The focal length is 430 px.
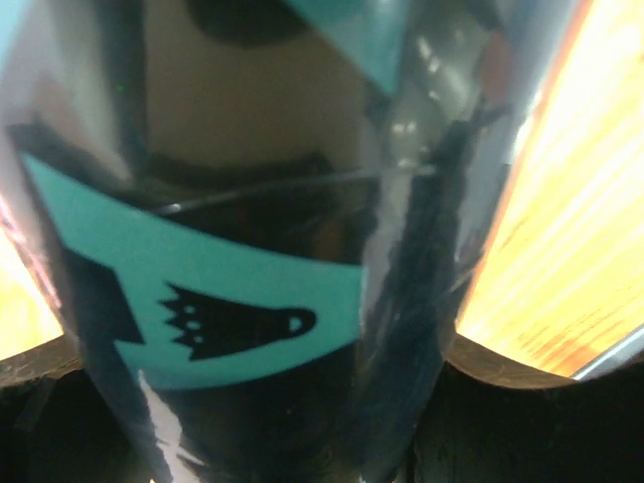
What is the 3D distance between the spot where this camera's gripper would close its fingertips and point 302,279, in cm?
9.9

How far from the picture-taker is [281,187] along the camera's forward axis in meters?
0.046

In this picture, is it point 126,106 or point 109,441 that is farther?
point 109,441

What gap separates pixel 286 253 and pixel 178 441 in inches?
1.61

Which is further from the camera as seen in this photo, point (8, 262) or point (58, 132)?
point (8, 262)

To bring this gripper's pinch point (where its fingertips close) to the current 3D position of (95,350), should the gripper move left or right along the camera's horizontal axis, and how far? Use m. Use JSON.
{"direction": "left", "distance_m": 0.017}

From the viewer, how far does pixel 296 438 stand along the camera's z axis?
67 millimetres

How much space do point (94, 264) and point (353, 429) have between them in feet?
0.155

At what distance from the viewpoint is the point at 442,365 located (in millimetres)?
80

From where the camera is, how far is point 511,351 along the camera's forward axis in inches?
8.18

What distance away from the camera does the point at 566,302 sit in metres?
0.191

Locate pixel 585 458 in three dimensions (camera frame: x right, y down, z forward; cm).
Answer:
(2.8, 2.3, 4.7)

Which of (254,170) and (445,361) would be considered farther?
(445,361)

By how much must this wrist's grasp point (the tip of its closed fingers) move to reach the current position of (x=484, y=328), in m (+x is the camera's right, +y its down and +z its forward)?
(0.090, 0.023, 0.054)

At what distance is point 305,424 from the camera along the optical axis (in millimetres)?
66

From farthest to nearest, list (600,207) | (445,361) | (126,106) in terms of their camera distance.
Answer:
(600,207)
(445,361)
(126,106)

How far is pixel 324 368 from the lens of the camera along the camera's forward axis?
0.198ft

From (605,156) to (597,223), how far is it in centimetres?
2.7

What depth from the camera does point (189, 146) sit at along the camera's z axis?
0.042 metres

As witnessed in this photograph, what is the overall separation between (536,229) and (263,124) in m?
0.161

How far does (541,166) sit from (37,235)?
162mm

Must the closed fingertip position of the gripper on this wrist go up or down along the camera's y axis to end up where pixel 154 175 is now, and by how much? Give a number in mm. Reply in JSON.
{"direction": "up", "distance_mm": 24}

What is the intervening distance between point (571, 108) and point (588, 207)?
40mm

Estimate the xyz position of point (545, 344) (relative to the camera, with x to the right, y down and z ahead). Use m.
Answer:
(0.102, 0.047, 0.204)

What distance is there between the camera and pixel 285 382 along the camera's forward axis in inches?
2.37

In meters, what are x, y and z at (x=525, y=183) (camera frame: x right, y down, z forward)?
(0.076, -0.022, 0.166)

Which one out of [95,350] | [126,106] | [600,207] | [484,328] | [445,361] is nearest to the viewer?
[126,106]
